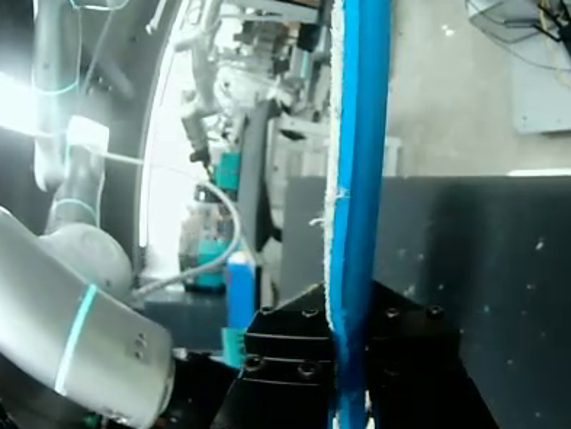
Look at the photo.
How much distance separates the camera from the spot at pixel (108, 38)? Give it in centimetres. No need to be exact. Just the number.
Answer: 341
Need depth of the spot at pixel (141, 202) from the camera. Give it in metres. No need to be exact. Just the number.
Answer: 5.07
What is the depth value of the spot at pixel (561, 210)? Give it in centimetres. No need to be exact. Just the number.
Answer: 13
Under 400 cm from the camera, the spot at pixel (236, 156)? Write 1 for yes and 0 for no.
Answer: 1
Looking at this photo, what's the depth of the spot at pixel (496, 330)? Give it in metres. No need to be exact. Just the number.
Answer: 0.17
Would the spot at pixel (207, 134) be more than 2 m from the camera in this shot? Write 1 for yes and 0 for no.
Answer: 0
